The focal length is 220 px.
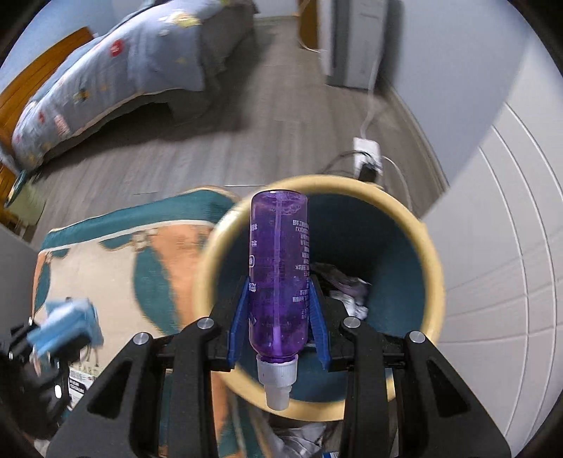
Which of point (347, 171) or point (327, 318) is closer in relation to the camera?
point (327, 318)

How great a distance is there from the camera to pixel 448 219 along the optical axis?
0.29 metres

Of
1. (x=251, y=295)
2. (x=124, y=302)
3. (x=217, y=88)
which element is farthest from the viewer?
(x=217, y=88)

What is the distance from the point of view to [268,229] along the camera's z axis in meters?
0.11

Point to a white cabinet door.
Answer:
(510, 247)

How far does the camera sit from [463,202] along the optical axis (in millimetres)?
250

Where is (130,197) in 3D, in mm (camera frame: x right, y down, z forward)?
(-516, -116, 621)

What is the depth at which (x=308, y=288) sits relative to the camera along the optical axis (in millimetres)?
108

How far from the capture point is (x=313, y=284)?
10.7cm

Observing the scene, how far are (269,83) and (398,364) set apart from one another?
1.10 metres

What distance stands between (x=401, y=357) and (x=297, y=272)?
0.208 ft

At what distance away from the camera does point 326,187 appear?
0.24 meters

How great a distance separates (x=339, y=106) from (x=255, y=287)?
0.85 metres

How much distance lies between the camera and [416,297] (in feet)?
0.66

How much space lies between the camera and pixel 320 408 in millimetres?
145

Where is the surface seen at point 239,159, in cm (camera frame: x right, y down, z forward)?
(-12.2, -21.9, 63.7)

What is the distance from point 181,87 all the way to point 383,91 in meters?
0.86

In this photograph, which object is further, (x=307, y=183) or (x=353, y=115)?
(x=353, y=115)

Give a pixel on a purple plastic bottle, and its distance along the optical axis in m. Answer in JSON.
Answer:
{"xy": [278, 268], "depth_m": 0.104}
